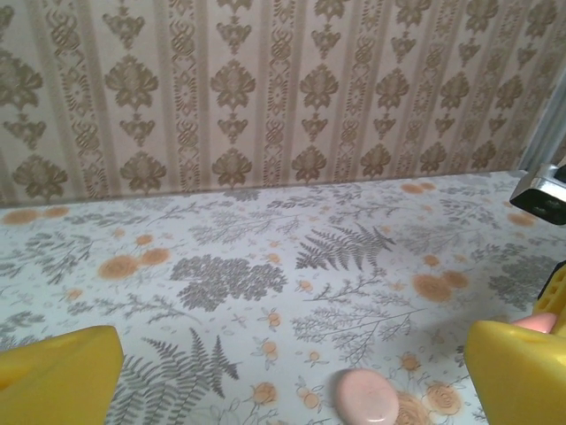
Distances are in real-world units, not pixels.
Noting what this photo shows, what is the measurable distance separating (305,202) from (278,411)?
0.338 meters

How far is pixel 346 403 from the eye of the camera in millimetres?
266

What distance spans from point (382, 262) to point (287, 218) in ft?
0.496

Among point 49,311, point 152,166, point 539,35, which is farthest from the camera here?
point 539,35

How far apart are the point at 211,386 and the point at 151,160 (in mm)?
375

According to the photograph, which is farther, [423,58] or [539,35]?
[539,35]

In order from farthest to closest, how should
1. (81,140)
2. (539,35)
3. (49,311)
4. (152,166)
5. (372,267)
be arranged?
(539,35)
(152,166)
(81,140)
(372,267)
(49,311)

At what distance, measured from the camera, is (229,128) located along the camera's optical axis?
0.554 metres

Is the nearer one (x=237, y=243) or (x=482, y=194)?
(x=237, y=243)

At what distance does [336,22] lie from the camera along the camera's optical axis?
521 millimetres

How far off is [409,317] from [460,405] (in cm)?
9.6

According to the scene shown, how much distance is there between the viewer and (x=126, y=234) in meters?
0.446

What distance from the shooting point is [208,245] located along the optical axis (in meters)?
0.442

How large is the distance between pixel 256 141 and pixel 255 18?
7.17 inches

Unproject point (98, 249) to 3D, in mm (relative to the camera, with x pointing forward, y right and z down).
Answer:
(415, -227, 44)

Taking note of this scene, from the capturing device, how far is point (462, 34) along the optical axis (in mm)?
596

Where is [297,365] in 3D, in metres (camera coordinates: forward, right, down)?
(0.309, 0.010, 0.137)

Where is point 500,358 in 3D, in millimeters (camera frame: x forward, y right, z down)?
(78, 49, 33)

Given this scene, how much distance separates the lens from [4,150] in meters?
0.472

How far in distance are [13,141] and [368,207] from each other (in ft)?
1.726

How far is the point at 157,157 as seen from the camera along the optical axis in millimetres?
542

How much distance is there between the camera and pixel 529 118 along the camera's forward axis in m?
0.752

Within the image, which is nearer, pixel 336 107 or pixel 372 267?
pixel 372 267
